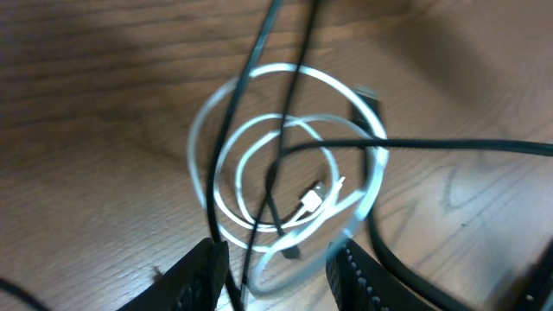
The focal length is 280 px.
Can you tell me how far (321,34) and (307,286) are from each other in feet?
0.755

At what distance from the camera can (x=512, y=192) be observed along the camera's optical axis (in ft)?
1.314

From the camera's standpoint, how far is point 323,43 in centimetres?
26.9

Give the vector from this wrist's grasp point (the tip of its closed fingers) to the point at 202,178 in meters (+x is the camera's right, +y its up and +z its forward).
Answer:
(-0.055, 0.017, 0.110)

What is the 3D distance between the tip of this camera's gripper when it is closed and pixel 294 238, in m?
0.144

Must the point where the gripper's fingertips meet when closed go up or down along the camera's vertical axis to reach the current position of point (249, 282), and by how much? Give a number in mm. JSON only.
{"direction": "down", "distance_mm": 63}

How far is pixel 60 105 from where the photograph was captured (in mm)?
171

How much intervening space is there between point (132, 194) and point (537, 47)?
2.165 ft

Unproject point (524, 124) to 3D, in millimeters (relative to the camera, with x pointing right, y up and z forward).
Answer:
(388, 49, 438)

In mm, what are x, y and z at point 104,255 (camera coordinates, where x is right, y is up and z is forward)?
(-109, -62, 173)

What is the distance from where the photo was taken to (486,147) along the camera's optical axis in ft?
1.249

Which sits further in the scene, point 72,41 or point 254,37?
point 254,37

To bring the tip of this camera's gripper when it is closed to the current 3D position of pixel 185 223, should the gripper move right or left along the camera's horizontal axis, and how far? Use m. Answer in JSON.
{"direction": "left", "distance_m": 0.065}

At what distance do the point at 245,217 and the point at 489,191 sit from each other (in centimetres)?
34.6

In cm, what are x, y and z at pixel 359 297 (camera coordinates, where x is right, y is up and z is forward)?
(2.1, -3.7, 7.3)

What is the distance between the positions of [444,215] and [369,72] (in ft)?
0.618

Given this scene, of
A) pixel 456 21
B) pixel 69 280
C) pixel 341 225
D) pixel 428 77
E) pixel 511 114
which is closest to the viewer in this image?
pixel 69 280

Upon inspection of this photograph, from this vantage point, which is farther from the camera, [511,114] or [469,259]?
[511,114]

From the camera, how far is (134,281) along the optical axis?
0.179m

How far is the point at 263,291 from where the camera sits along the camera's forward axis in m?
0.218

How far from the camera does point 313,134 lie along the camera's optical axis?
253 mm

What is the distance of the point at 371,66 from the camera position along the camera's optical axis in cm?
29.6

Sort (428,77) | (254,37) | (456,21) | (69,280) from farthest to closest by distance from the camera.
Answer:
1. (456,21)
2. (428,77)
3. (254,37)
4. (69,280)

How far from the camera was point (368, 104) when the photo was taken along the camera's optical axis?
0.288 m

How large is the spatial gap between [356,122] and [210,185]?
0.511 ft

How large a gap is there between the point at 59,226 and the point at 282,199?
0.491ft

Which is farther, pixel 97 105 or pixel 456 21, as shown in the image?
pixel 456 21
